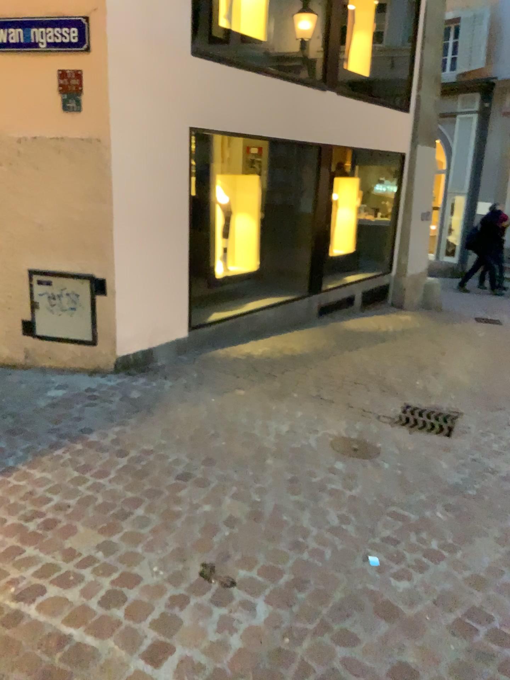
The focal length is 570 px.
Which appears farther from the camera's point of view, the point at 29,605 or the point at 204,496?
the point at 204,496

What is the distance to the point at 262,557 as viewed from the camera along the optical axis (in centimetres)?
223

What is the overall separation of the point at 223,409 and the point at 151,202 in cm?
168

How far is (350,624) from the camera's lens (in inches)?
74.8

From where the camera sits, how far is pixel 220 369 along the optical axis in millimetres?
4574

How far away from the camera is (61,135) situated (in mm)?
3996

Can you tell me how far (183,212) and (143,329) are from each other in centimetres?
98

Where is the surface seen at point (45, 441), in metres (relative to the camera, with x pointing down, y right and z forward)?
(0.60, -1.16, 3.16)

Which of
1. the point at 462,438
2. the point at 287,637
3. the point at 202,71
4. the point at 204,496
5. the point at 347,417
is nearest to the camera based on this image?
the point at 287,637

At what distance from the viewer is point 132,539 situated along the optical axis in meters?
2.30

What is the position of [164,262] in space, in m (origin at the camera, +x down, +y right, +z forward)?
(-0.55, -0.71, 4.50)

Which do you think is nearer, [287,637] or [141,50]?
[287,637]

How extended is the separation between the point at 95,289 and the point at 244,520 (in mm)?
2369

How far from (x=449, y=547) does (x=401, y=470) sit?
2.38 feet

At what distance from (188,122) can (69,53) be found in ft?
3.21

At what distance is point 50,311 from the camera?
4.34 metres

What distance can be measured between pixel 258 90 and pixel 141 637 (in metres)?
4.41

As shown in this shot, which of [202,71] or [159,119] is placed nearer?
[159,119]

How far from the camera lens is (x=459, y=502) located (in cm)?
275

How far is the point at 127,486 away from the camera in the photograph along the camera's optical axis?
2.72 m

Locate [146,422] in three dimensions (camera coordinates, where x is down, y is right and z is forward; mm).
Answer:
(548, -658, 3473)

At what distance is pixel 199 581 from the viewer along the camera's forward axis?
2062mm

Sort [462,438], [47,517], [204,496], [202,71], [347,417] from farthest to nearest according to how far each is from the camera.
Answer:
1. [202,71]
2. [347,417]
3. [462,438]
4. [204,496]
5. [47,517]
